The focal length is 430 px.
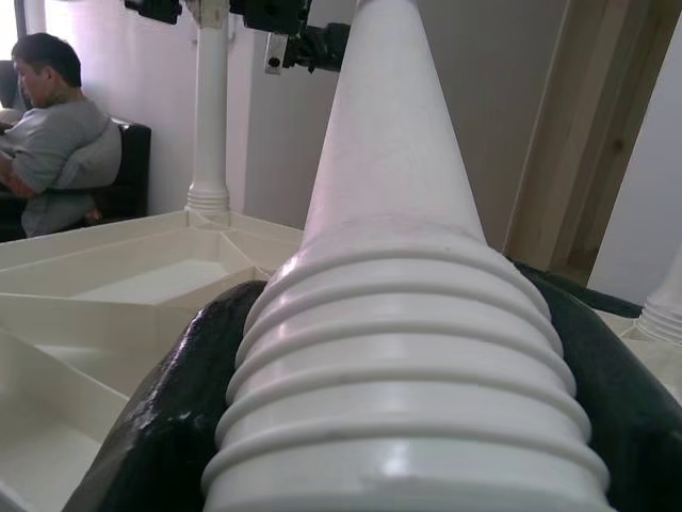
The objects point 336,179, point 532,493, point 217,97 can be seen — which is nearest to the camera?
point 532,493

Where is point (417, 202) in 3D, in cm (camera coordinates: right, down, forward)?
(1.2, -0.8, 6.6)

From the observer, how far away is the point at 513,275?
6.4cm

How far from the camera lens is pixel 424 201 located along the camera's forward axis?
67 millimetres

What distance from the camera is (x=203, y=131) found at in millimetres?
539

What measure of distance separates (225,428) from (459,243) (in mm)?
43

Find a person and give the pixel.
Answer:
(53, 140)

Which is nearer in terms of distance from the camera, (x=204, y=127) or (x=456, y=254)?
(x=456, y=254)

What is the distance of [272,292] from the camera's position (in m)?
0.064

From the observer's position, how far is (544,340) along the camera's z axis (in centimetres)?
6.3

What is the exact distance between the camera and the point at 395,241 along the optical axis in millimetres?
61

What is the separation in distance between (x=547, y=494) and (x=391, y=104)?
6.8 centimetres

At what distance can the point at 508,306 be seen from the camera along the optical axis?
6.1 centimetres

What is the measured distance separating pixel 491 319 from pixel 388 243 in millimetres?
18

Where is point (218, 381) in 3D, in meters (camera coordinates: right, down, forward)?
(-0.018, 0.019, 0.063)

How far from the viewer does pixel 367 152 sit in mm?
74
